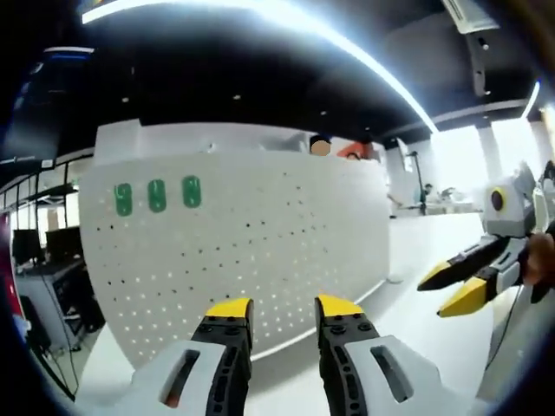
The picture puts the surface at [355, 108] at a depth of 2.927 meters.
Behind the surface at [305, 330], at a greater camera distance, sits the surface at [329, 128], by 3.171 meters.
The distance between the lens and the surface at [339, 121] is 3.307 meters.
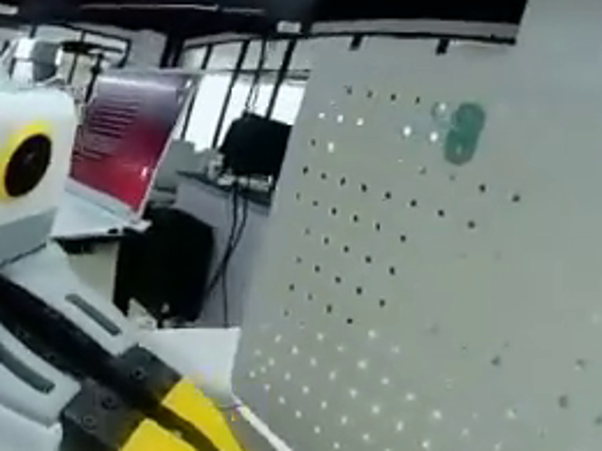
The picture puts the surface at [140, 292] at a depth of 2.788 meters.
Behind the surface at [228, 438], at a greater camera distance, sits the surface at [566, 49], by 2.433 meters.
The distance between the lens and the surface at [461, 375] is 0.299 meters.
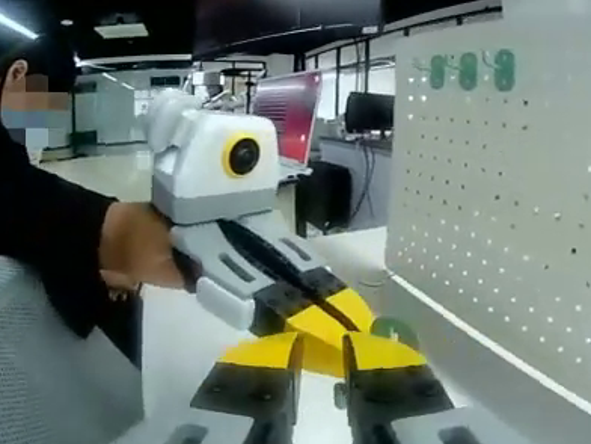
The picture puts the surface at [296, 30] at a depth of 0.622 meters.
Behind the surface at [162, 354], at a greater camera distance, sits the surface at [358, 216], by 2.458 meters.
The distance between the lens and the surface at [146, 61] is 4.112 meters.
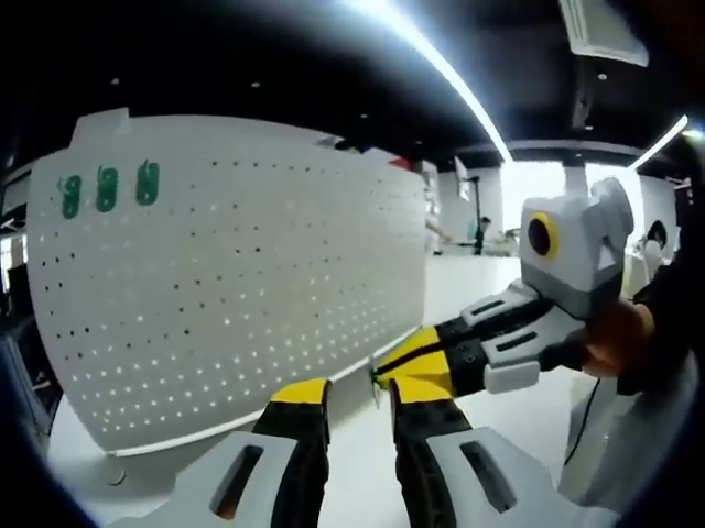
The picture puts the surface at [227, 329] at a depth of 0.236 meters.
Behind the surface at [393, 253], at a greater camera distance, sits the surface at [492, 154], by 3.800 meters.
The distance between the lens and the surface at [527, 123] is 2.634 meters.
